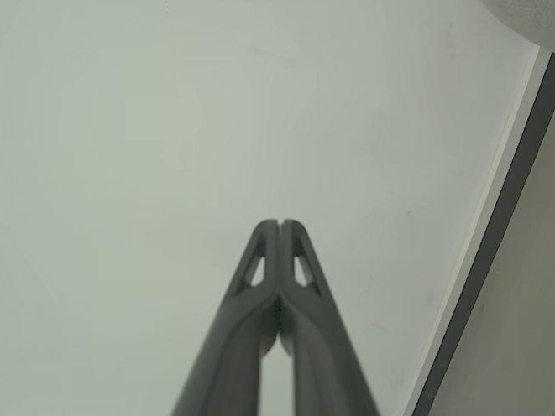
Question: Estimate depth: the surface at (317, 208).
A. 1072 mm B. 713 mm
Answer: B

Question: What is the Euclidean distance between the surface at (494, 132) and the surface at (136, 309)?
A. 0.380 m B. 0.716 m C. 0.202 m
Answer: B

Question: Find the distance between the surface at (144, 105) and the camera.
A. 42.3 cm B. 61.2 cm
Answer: B

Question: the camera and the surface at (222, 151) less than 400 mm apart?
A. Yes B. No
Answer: B

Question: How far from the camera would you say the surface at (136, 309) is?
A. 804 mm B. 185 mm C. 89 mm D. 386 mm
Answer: A

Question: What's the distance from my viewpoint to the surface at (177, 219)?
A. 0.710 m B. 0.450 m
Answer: A

